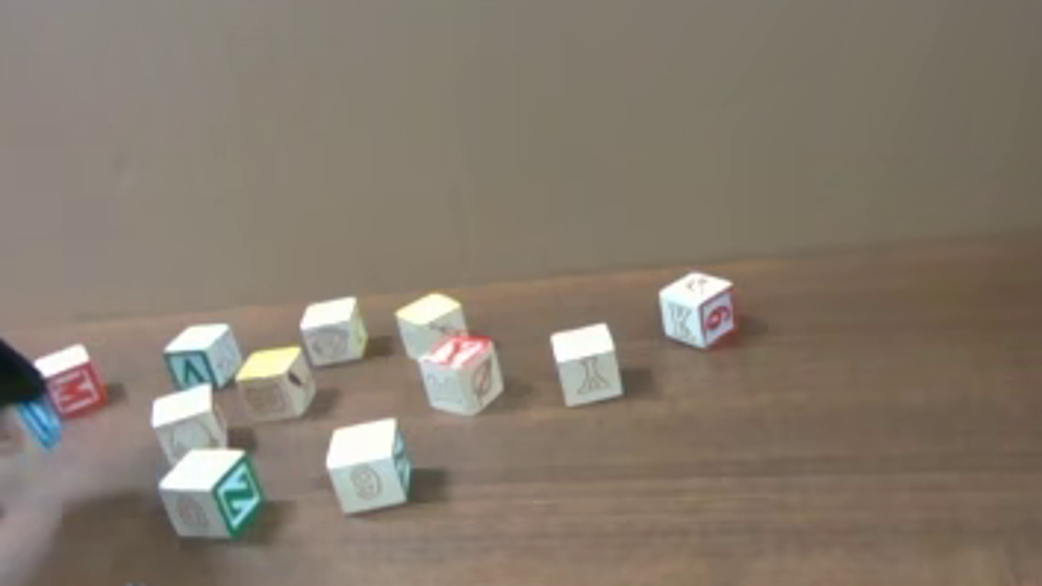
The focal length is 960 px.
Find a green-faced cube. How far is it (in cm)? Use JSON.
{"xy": [210, 487], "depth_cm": 42.5}
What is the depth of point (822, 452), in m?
0.42
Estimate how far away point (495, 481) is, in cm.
44.4
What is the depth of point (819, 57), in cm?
56.9
